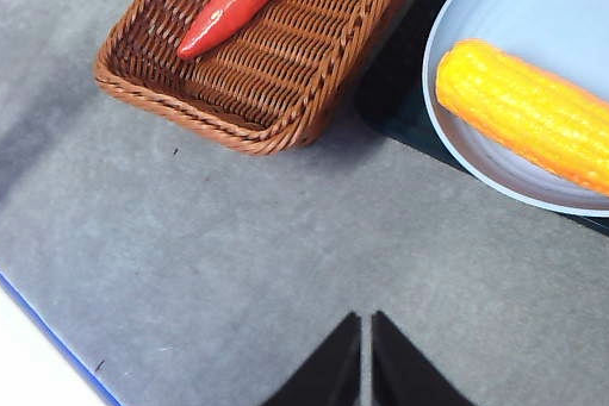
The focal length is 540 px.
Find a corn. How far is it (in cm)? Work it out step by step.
Position in the image: (564, 129)
Edges: (541, 167), (580, 88)
Span in pixels = sqrt((580 - 541)^2 + (167 - 88)^2) = 88 px
Physical span ≈ 4.2 cm
Depth = focal length * physical span / span in pixels = 540 * 4.2 / 88 = 25.8 cm
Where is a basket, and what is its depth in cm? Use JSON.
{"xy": [260, 93], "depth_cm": 37.5}
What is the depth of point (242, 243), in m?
0.35
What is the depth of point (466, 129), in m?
0.31
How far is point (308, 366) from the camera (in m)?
0.09
